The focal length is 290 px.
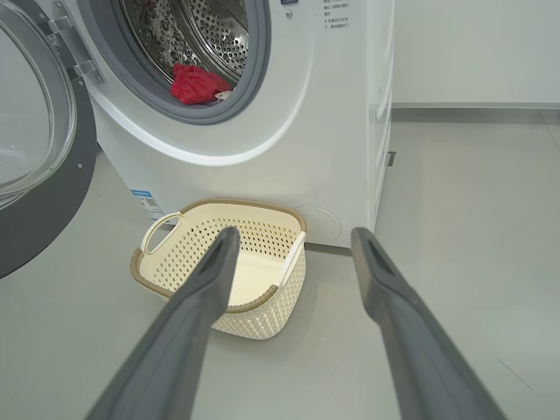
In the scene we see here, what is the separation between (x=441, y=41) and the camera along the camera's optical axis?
0.790 m

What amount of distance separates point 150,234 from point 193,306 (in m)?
0.486

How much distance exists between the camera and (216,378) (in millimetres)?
427

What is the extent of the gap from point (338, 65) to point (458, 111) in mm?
861

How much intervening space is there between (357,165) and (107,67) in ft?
1.527

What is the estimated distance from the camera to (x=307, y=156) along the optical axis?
459 millimetres

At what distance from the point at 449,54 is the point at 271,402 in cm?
95.5

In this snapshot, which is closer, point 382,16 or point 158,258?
point 382,16

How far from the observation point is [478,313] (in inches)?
16.95

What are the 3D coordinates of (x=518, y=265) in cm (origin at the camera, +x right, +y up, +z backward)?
(42.6, -9.8, -48.6)

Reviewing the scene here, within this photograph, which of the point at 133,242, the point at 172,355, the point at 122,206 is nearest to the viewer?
the point at 172,355

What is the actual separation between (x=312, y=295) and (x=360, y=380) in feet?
0.554

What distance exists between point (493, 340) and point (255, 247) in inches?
17.49

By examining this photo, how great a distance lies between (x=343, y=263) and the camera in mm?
566

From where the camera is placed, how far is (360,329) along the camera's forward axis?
449 mm

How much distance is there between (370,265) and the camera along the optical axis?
95 millimetres

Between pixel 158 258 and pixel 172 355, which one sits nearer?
pixel 172 355

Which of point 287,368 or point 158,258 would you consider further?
point 158,258

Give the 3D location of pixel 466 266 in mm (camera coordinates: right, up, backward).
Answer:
(341, -104, -503)

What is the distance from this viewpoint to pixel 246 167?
516 millimetres

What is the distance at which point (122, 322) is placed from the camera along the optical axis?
0.553 m

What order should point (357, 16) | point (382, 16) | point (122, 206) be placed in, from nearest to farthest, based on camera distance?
1. point (357, 16)
2. point (382, 16)
3. point (122, 206)

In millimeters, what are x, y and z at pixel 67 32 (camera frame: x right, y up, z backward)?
(-345, 288, -472)
